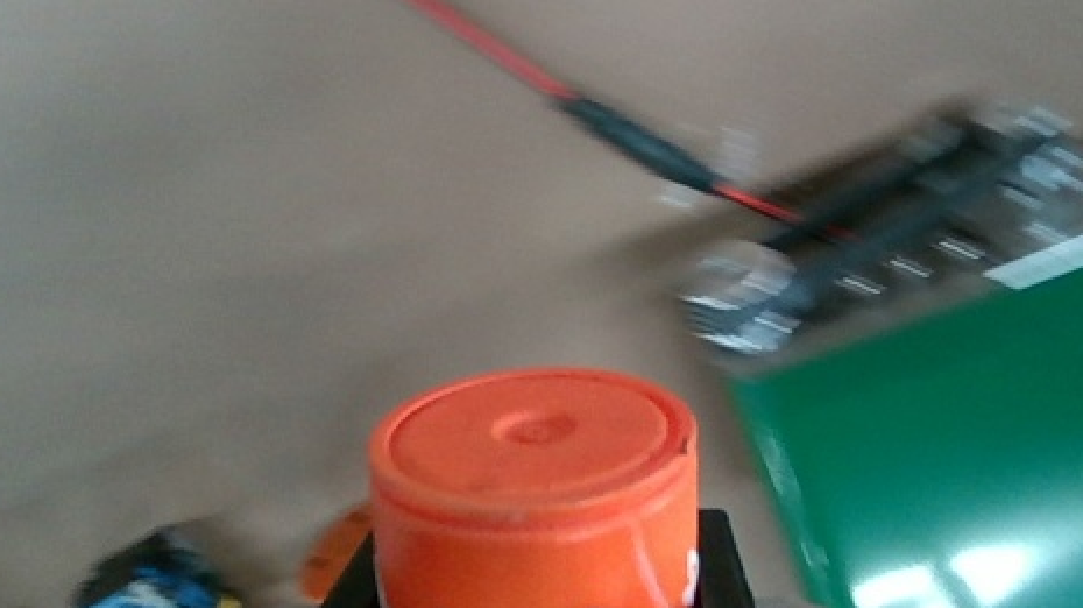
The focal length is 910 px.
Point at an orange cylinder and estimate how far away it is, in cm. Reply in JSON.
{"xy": [534, 495], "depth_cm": 10.5}
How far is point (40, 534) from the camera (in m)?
0.324
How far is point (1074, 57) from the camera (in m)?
0.297
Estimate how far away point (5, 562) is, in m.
0.327
